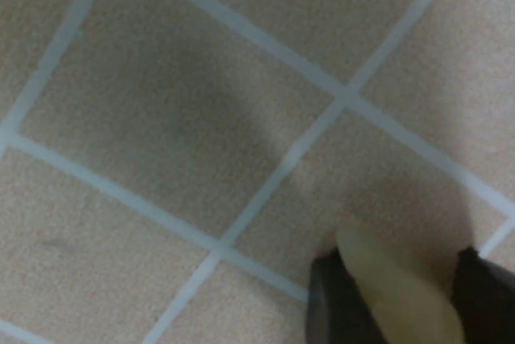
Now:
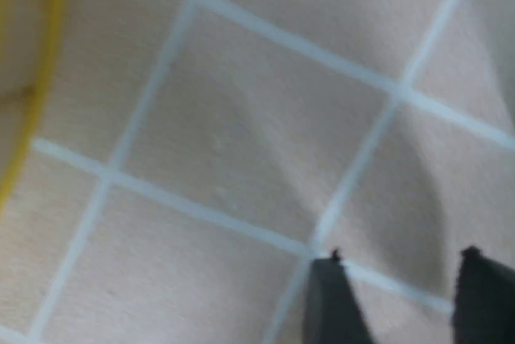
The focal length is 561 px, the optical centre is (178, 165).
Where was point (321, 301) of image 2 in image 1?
on the gripper
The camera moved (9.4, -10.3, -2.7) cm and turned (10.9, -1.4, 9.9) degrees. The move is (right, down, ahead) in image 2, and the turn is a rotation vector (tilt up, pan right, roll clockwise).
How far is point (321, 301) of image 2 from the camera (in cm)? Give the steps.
Match in image 1: it moves with the camera, so can't triangulate
Depth by eye: about 9.4 cm
